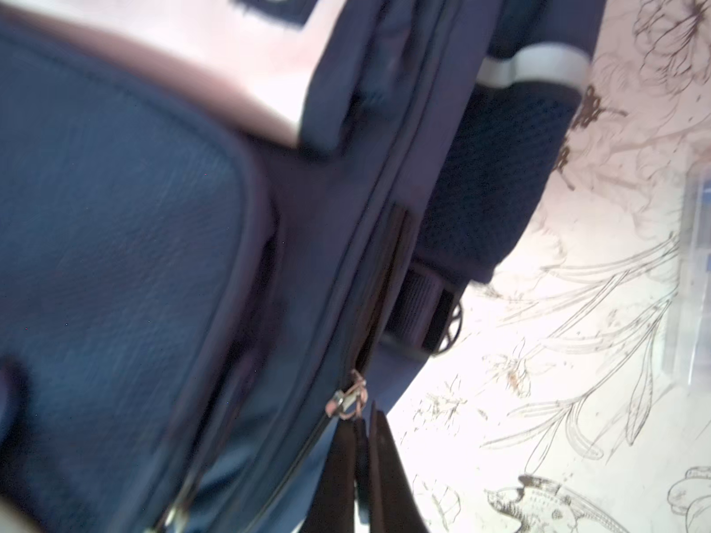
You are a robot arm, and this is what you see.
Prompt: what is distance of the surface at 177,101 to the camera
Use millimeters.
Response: 75 millimeters from the camera.

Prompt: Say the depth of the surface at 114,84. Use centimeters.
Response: It's 7.7 centimeters away.

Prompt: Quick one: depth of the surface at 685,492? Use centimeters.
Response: It's roughly 20.7 centimeters from the lens.

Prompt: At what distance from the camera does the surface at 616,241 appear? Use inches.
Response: 7.1 inches from the camera.

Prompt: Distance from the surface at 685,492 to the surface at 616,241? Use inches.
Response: Estimated: 6.9 inches.

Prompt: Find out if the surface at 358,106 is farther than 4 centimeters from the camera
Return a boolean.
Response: true

